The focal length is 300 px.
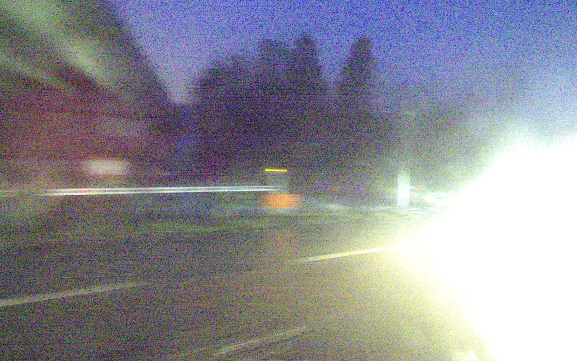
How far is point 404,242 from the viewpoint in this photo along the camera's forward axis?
23.7 ft

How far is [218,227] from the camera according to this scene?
995 centimetres

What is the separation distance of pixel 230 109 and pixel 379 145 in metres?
17.0

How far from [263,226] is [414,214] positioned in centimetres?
739

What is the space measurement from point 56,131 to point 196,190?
12174 mm

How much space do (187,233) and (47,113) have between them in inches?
569

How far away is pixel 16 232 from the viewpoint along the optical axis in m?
7.40

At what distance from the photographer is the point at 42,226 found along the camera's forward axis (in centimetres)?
797

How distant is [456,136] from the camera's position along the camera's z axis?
90.5 ft

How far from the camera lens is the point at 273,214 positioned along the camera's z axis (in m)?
10.9

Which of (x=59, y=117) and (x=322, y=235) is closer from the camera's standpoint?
(x=322, y=235)

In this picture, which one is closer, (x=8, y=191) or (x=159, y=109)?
(x=8, y=191)

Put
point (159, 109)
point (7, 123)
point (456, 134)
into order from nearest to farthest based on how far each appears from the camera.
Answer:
point (7, 123), point (159, 109), point (456, 134)

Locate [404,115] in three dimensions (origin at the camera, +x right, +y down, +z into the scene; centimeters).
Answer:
(588, -334, 1523)

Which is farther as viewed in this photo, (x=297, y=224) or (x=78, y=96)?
(x=78, y=96)

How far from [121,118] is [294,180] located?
12002mm

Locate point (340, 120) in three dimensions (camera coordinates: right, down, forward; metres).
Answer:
(3.94, -4.73, 23.57)

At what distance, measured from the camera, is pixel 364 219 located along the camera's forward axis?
39.3ft

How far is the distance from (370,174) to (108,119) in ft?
56.9

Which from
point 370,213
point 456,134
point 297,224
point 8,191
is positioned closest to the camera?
point 8,191

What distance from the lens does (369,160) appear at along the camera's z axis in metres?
18.9

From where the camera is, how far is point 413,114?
15.2 meters

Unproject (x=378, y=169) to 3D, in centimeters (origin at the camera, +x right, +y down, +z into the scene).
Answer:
(676, -96, 2275)
